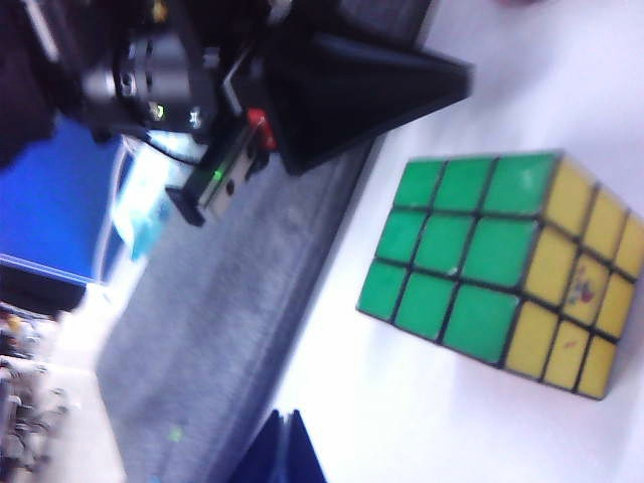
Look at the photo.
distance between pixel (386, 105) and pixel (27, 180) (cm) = 63.9
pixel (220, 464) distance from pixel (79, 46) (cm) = 23.2
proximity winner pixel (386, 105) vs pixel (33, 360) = pixel (386, 105)
